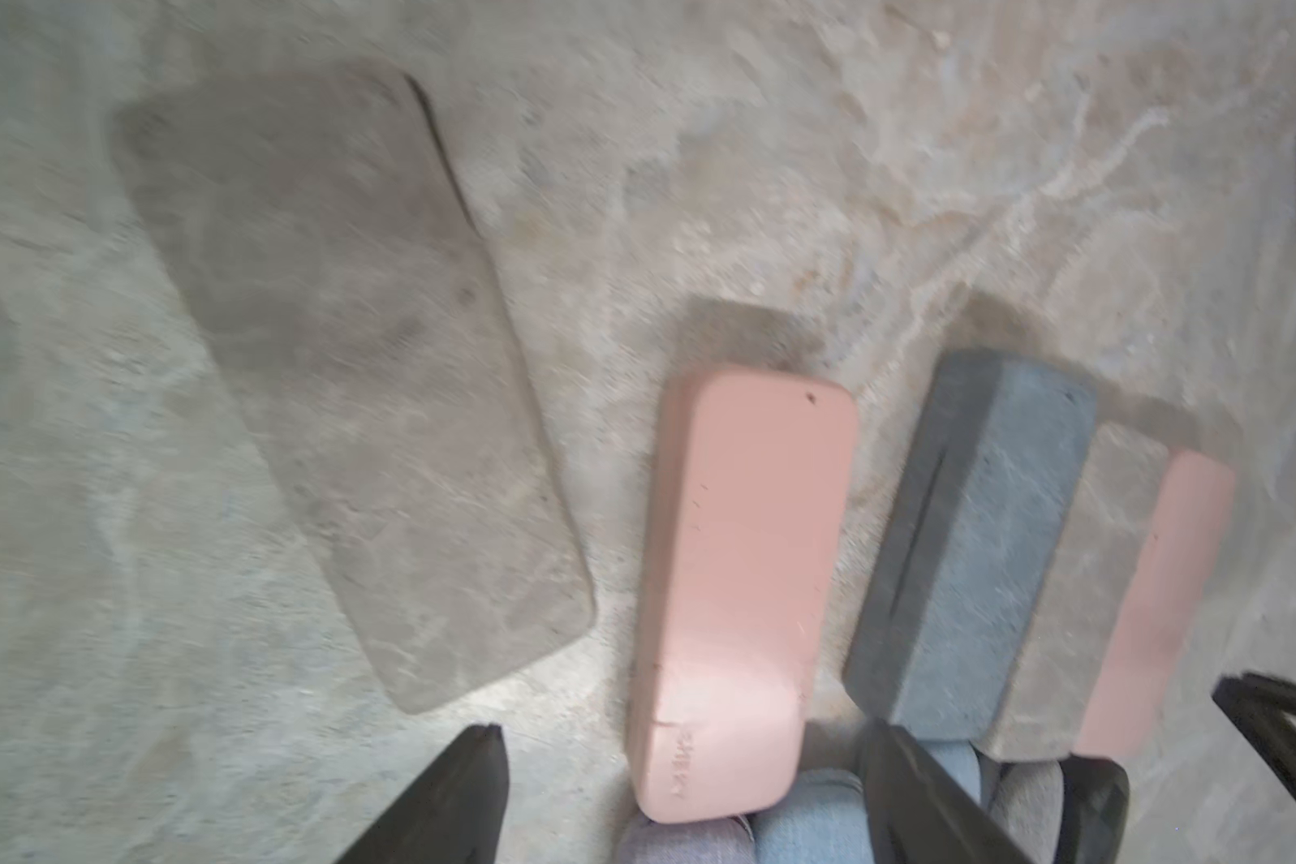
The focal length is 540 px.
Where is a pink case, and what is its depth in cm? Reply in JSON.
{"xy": [730, 583], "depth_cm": 19.2}
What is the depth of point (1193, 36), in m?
0.263
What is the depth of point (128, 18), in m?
0.137
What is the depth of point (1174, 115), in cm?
26.9
